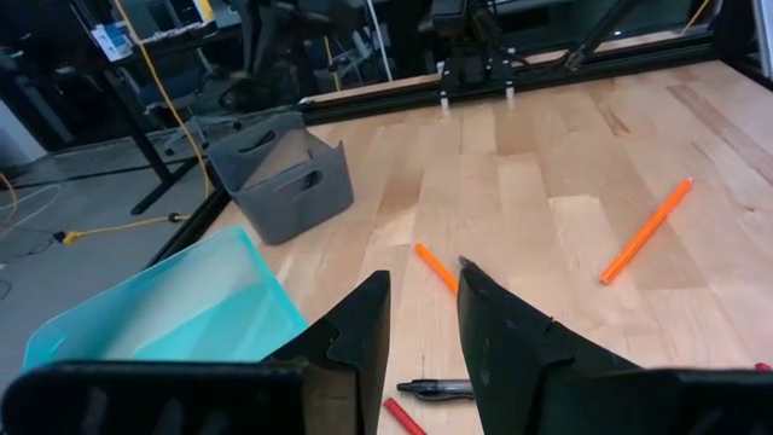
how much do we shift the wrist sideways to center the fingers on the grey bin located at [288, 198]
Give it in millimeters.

left 123 mm

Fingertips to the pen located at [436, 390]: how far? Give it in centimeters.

18.5 cm

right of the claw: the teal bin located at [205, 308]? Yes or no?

no

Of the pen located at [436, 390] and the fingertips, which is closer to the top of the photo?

the fingertips

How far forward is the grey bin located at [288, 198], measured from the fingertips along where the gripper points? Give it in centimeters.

31.5 cm

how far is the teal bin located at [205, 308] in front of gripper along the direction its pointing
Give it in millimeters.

249 mm

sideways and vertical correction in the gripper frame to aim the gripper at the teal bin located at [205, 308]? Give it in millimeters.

left 201 mm, down 165 mm

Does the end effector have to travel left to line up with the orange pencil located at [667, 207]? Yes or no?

no

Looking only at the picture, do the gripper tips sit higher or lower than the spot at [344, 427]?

higher

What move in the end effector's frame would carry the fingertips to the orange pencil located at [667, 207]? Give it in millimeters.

right 241 mm, down 53 mm, forward 241 mm

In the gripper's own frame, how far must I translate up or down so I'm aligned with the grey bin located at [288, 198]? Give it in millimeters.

down 67 mm

